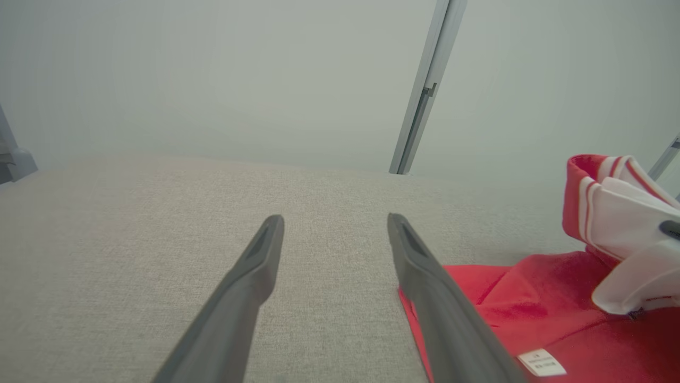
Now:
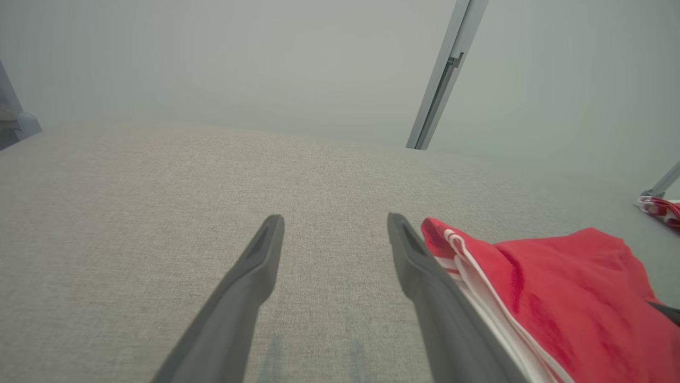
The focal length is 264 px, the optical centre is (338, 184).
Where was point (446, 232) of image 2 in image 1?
hidden
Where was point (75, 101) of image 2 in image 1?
[69, 138]
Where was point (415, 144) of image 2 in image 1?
[397, 170]
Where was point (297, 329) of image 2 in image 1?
[278, 347]
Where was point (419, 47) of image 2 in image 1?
[396, 80]
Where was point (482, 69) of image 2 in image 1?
[454, 97]
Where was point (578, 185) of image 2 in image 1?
[547, 202]
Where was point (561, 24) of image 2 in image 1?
[523, 55]
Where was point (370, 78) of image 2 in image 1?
[351, 109]
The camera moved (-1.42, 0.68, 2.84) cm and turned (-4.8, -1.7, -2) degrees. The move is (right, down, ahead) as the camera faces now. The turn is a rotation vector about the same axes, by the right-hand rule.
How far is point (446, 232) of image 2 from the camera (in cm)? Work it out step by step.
In image 1: hidden, so can't triangulate
Estimated depth ~ 18.8 cm
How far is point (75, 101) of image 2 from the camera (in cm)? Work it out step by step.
In image 1: (69, 138)
Lens distortion: too large to triangulate
Estimated depth ~ 57.0 cm
